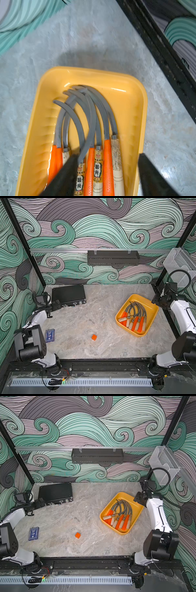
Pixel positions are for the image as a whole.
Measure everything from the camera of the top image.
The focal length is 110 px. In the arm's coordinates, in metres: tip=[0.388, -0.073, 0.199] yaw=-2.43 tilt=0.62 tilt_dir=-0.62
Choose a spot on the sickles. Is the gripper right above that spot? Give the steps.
Sickles: at (95, 119)
Spot straight below the gripper: (118, 129)
Offset right in the picture ~ -0.057 m
Offset up in the picture ~ 0.023 m
Picture right, in the arm's axes = (cos(yaw), sin(yaw)) = (cos(-2.43), sin(-2.43)) = (-0.757, -0.653)
Picture up, in the arm's axes = (-sin(yaw), cos(yaw)) = (0.653, -0.757)
Move = offset right * picture right + offset up * picture up = -0.057 * (-0.757, -0.653) + 0.023 * (0.653, -0.757) = (0.058, 0.020) m
New position = tip + move = (0.388, -0.073) + (0.058, 0.020) = (0.446, -0.053) m
Distance to move = sqrt(0.058**2 + 0.020**2) = 0.061 m
Lined up (within 0.02 m)? 0.061 >= 0.02, so no
